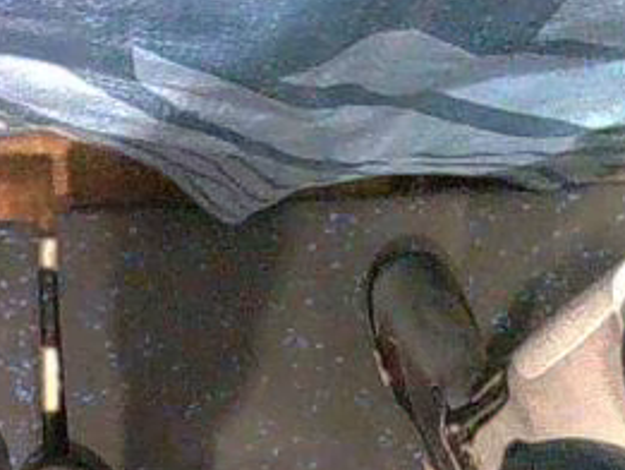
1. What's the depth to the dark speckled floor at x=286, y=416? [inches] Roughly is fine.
The dark speckled floor at x=286, y=416 sits about 27 inches away.
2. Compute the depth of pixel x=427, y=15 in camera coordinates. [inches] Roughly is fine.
The camera is 12 inches from pixel x=427, y=15.
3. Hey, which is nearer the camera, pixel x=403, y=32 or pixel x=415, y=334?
Pixel x=403, y=32, I think.
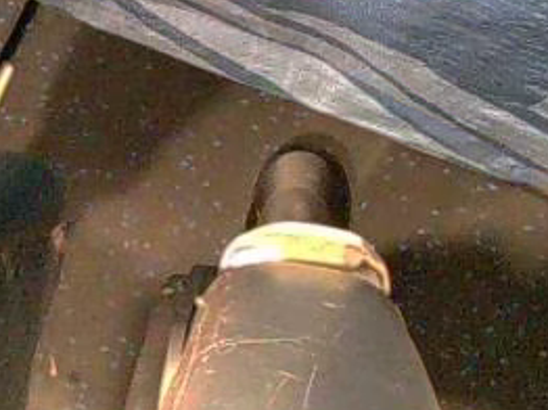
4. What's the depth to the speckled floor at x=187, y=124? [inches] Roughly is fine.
The speckled floor at x=187, y=124 sits about 25 inches away.
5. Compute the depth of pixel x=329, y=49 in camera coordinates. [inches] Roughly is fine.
The camera is 11 inches from pixel x=329, y=49.
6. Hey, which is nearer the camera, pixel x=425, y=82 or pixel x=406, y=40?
Pixel x=406, y=40, I think.
